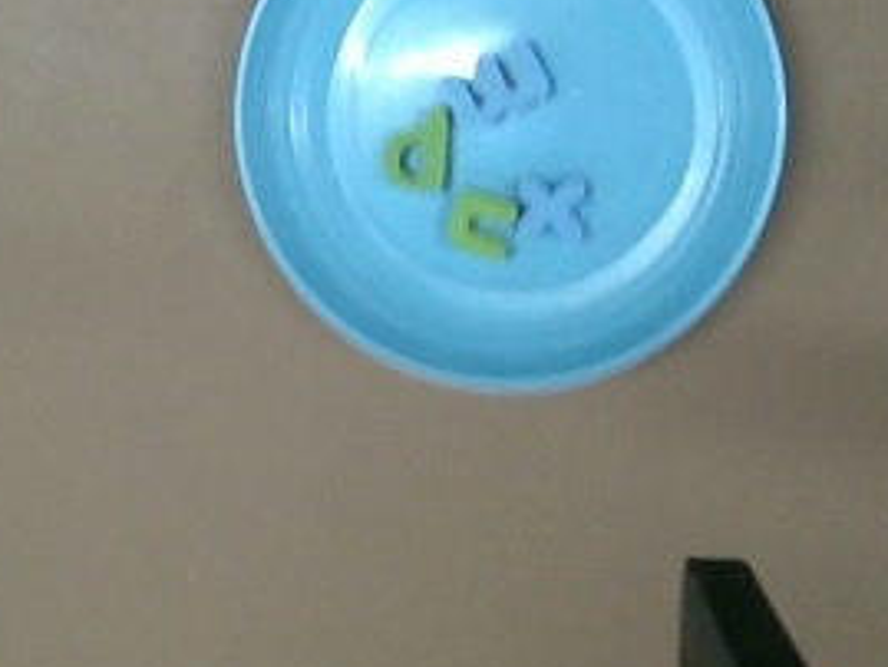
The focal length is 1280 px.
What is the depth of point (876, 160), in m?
0.46
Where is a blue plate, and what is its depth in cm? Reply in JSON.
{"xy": [510, 97], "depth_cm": 47.8}
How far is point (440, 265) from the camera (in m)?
0.49
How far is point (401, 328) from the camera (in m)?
0.48
